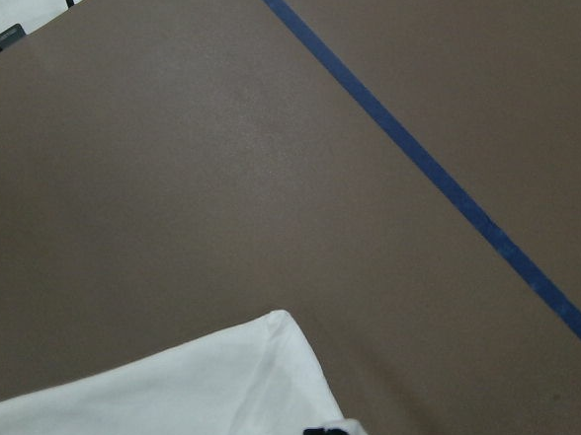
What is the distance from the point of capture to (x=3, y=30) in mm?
386

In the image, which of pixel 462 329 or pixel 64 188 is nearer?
pixel 462 329

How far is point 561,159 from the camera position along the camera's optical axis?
9.90 inches

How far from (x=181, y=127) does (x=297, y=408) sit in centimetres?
16.7

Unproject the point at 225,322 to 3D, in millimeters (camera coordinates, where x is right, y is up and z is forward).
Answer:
(-33, -54, 236)

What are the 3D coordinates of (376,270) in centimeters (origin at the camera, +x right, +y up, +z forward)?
(4.5, -2.8, 24.0)

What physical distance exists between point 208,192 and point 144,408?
115 mm

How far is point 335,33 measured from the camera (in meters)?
0.28

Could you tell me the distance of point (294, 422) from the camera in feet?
0.71

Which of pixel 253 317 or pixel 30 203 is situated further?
pixel 30 203

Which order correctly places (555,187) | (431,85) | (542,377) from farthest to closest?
(431,85), (555,187), (542,377)

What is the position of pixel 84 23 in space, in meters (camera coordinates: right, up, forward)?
(-0.133, 0.126, 0.291)

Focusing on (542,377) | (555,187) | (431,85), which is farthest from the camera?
(431,85)

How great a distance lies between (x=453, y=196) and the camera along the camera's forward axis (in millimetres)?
249

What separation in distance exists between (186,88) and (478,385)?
0.747 ft

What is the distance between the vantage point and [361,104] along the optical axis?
26.6cm

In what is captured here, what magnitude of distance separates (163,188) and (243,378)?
0.11m

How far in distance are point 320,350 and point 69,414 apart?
128mm

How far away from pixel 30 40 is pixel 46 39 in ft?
0.04

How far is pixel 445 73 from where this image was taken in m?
0.27

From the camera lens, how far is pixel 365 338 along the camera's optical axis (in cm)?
23.1

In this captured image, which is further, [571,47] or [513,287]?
[571,47]

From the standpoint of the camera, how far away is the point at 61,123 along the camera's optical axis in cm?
27.2
